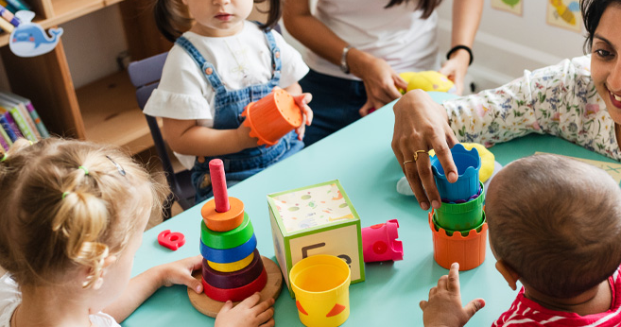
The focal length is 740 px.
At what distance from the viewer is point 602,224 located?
35.9 inches

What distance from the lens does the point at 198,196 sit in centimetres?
186

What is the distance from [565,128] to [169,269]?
854 millimetres

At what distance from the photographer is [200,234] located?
4.12 feet

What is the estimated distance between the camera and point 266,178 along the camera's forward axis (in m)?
1.48

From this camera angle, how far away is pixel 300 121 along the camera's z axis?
1.53m

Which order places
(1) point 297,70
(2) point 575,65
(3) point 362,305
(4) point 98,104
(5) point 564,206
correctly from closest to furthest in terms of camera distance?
1. (5) point 564,206
2. (3) point 362,305
3. (2) point 575,65
4. (1) point 297,70
5. (4) point 98,104

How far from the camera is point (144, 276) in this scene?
4.00 feet

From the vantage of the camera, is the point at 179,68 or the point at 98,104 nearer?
the point at 179,68

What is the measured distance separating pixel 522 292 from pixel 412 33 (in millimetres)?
1292

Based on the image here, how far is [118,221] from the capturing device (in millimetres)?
1028

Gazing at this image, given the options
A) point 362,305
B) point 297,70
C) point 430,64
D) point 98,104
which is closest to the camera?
point 362,305

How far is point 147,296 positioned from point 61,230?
284 mm

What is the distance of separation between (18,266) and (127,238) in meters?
0.15

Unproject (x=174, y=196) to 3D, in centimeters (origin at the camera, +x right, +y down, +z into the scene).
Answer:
(-37, 9, 201)

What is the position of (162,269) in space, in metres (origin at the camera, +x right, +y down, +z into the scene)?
(-0.24, 0.18, 1.23)

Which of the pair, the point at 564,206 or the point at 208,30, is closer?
the point at 564,206

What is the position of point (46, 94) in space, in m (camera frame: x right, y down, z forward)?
(-0.92, -0.24, 2.60)

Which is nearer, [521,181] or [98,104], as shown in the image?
[521,181]

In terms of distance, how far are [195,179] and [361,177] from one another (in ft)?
1.88

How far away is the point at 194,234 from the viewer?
4.45ft

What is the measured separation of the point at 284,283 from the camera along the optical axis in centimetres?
122

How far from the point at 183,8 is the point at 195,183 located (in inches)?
36.7
